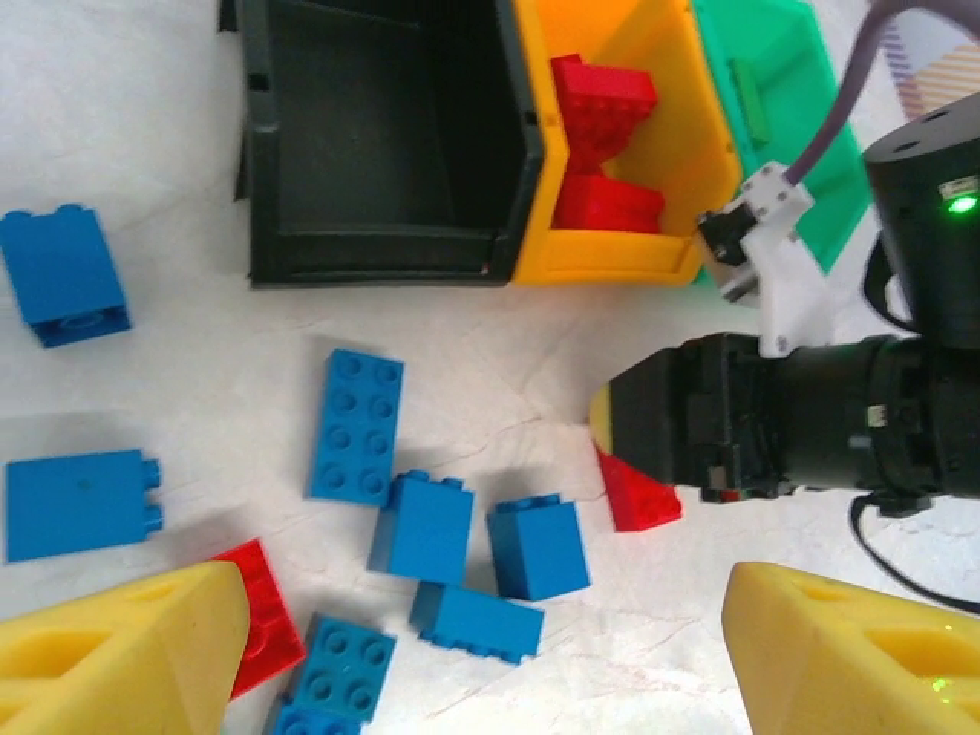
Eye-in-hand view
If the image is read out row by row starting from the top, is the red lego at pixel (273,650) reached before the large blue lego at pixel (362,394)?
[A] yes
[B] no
B
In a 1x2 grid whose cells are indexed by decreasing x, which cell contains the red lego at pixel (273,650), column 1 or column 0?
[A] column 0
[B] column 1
B
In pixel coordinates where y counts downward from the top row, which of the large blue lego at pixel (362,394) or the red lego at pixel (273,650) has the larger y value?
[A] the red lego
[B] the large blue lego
A
